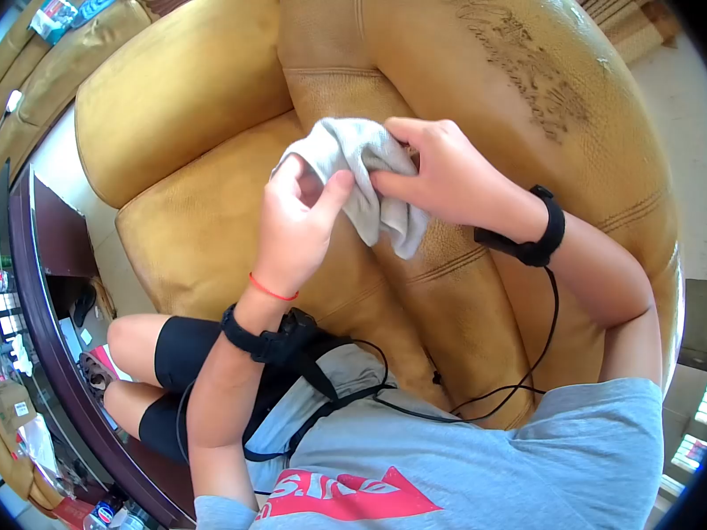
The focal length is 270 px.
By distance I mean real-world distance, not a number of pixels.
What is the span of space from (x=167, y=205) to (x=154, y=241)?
8.7 cm

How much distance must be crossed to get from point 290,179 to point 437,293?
1.156 ft

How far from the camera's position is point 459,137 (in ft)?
0.63

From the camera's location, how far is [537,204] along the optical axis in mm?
179

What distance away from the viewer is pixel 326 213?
0.727 feet

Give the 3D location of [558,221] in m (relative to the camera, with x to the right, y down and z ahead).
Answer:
(0.172, -0.036, 0.176)

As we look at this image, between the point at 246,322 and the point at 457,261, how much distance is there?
353 millimetres

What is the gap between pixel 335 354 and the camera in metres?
0.44

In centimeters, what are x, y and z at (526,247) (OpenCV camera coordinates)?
(15.2, -1.4, 20.2)

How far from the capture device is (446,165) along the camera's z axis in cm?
18.3

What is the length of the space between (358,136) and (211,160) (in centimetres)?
46.6

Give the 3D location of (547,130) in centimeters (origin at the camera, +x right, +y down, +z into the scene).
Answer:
(20.8, -14.1, 20.6)

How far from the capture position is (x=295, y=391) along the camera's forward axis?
15.25 inches

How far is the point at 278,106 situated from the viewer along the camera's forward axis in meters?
0.55

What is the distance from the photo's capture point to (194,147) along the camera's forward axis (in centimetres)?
51.1

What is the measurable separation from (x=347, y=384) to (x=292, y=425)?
0.385 feet

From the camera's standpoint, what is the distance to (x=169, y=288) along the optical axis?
0.51 m

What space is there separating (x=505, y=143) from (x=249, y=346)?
35.1cm
